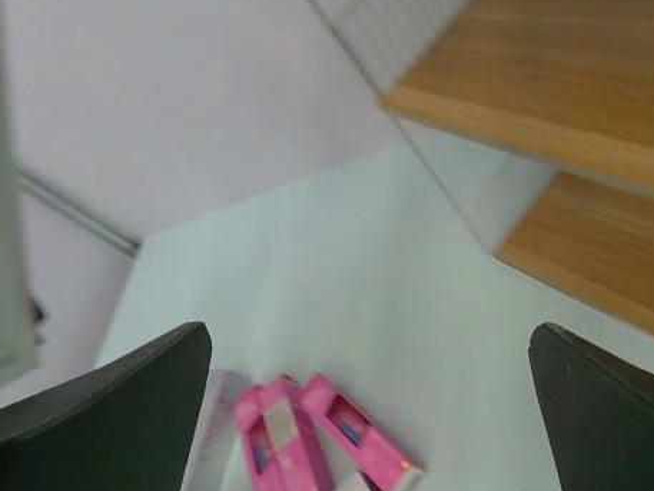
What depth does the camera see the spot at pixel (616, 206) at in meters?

0.525

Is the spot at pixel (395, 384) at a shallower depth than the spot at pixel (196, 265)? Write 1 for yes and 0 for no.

1

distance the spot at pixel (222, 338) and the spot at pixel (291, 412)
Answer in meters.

0.232

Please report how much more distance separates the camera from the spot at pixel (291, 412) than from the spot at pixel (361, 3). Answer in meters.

0.191

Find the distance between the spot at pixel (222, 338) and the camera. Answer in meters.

0.808

